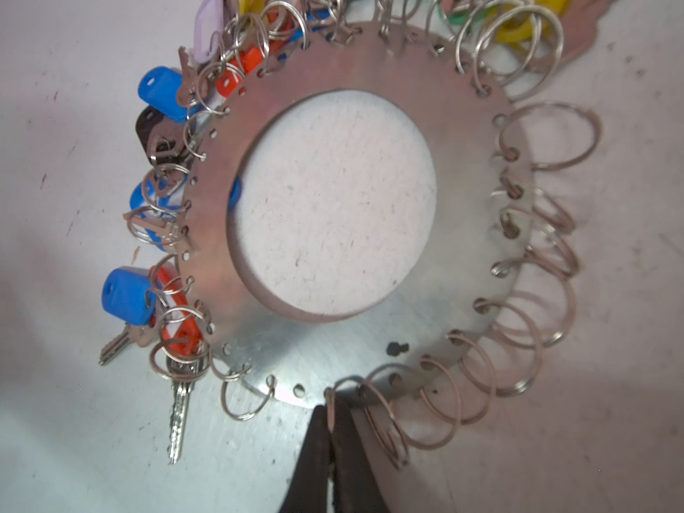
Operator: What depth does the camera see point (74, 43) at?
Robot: 212 millimetres
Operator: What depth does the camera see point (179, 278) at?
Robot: 129 millimetres
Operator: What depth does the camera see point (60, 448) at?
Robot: 149 millimetres
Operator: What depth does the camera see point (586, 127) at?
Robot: 91 millimetres
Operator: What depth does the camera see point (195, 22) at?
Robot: 155 millimetres
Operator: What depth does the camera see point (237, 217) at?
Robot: 131 millimetres
